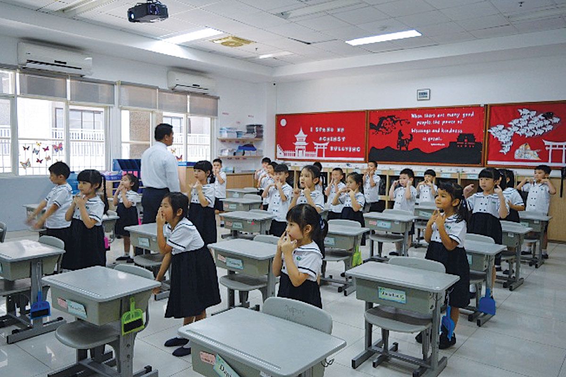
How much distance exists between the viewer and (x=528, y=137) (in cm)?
741

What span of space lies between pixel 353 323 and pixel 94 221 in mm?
2313

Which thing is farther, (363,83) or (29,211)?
(363,83)

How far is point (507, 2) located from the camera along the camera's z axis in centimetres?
527

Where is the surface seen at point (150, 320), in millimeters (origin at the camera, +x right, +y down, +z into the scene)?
(-1099, 1091, 3615)

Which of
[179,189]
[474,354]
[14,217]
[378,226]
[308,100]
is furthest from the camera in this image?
[308,100]

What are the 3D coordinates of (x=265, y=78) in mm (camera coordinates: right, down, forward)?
(-387, -2465, 9820)

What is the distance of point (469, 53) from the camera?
23.4 ft

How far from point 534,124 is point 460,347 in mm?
5546

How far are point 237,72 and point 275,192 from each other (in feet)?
15.5

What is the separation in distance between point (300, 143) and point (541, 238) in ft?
18.7

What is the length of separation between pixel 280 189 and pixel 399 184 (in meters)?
2.71

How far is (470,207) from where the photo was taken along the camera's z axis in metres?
4.57

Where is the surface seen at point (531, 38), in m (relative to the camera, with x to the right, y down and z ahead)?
(3.73, -2.25, 6.56)

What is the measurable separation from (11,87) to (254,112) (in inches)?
206

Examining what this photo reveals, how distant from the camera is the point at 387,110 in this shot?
8.82m

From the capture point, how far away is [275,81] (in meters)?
10.2

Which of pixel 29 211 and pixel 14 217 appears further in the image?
pixel 14 217

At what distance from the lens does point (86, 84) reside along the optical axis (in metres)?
7.37

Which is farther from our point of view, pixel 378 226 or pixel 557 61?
pixel 557 61

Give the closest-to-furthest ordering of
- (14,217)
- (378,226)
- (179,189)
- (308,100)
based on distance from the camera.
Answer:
(179,189) < (378,226) < (14,217) < (308,100)

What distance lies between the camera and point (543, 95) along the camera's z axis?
7277mm

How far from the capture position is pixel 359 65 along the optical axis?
822cm
